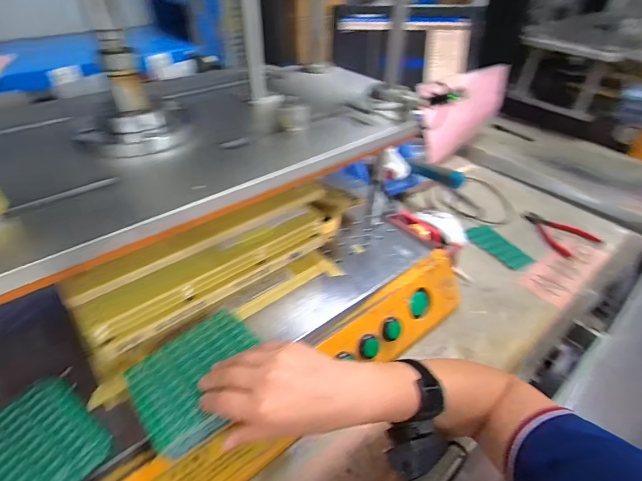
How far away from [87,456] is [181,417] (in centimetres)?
7.5

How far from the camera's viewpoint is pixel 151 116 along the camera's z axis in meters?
0.428

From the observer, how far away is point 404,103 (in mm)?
463

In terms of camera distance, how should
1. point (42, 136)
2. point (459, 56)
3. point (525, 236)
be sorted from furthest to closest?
point (459, 56) > point (525, 236) > point (42, 136)

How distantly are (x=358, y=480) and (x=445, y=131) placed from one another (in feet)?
2.889

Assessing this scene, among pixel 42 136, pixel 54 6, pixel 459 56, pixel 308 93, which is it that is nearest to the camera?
pixel 42 136

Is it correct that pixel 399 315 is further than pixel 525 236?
No

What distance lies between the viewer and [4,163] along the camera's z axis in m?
0.439

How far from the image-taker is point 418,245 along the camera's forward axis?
1.939 feet

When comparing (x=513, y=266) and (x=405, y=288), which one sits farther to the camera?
(x=513, y=266)

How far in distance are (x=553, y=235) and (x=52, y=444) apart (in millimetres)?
838

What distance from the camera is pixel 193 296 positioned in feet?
1.404

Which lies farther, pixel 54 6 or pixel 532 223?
pixel 54 6

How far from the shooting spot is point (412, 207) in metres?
0.830

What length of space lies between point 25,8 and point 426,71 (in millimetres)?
1439

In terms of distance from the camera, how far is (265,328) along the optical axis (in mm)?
490

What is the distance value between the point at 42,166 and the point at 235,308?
297mm

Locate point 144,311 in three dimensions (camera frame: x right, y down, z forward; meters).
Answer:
(-0.187, 0.076, 0.395)

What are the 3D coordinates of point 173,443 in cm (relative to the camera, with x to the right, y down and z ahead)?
(-12.9, 17.7, 32.5)

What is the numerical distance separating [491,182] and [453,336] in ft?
1.723

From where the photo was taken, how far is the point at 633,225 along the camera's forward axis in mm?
904

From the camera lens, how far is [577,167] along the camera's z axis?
38.84 inches

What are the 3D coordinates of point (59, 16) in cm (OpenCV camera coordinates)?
(-95.1, -81.5, 135.2)
